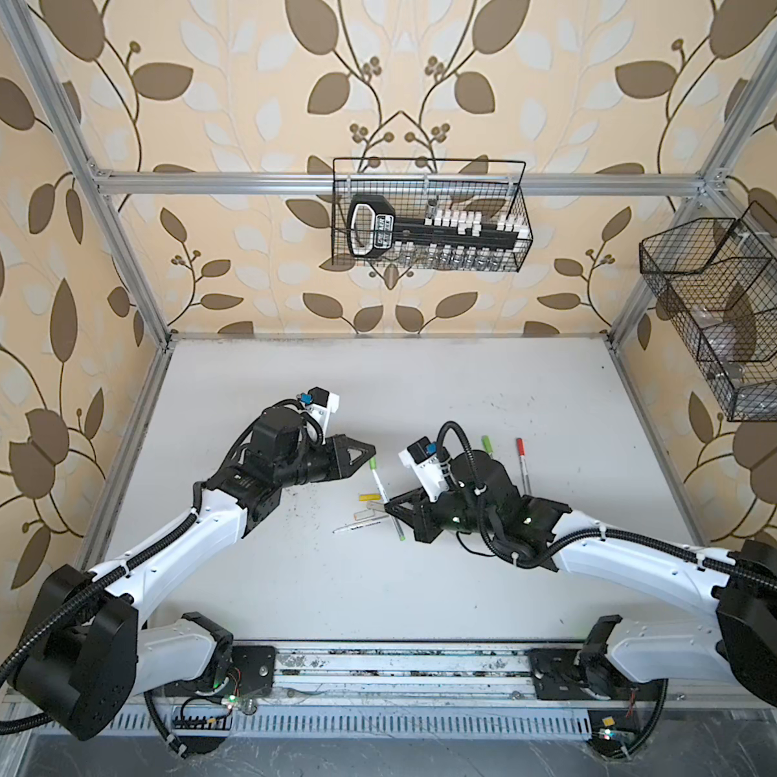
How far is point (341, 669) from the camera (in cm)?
76.4
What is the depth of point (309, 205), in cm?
99.7
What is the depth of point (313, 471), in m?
0.706
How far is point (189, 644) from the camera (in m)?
0.602
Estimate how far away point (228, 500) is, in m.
0.587
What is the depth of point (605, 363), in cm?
117.9
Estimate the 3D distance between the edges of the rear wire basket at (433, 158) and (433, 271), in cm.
23.2
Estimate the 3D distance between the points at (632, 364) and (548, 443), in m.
0.406
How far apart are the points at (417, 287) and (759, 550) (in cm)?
84.7
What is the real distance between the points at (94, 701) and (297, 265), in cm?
90.2
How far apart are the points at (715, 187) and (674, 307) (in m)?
0.280
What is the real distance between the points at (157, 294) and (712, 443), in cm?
127.7
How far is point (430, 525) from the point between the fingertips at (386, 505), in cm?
10.4
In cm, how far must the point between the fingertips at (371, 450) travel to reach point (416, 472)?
10.6
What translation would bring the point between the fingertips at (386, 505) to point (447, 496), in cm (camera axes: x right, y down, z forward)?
8.5, -3.4, -8.3
